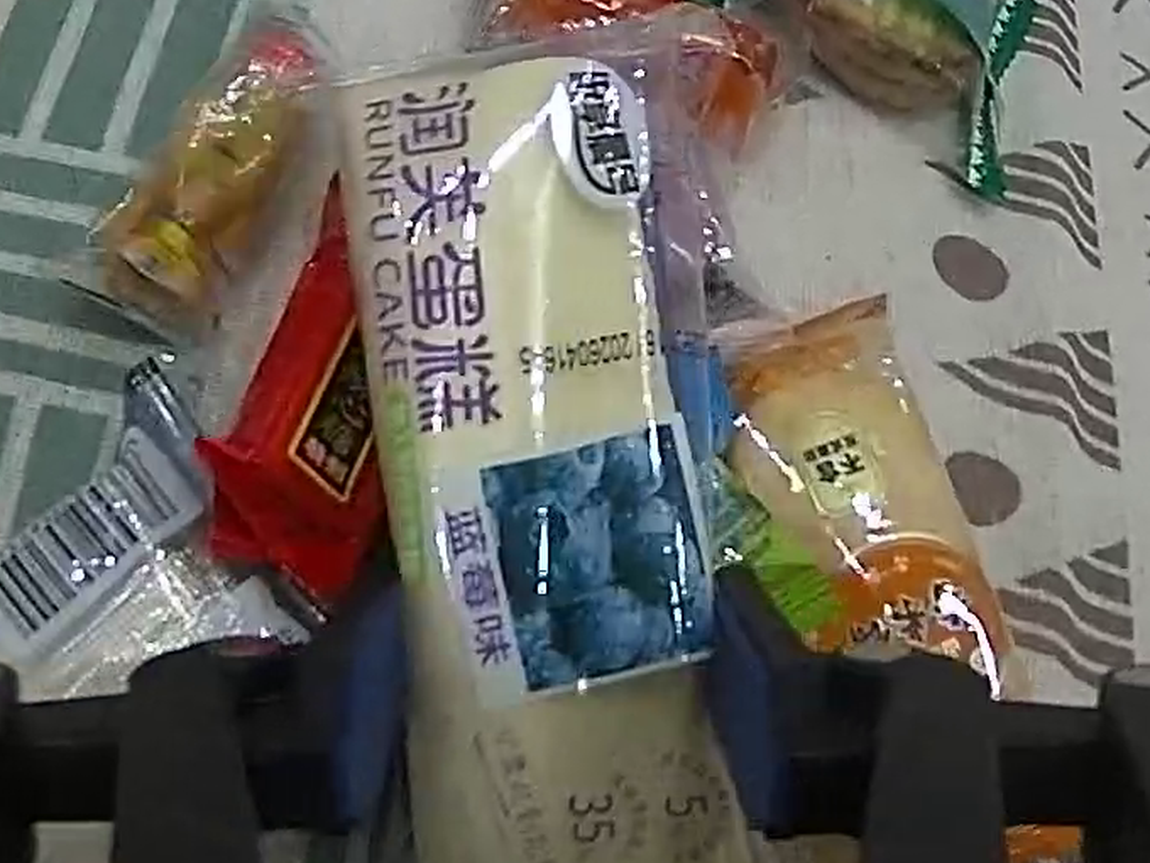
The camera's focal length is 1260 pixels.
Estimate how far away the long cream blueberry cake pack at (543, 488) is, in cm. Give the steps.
Real size ~ 3.5 cm
Edge pixels: (388, 509), (694, 469)
Size in the image = sqrt((694 - 388)**2 + (509 - 469)**2) = 309 px
Distance = focal length * real size / size in the image = 1260 * 3.5 / 309 = 14.3 cm
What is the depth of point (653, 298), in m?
0.15
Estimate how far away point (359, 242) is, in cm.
15.4
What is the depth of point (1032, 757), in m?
0.09
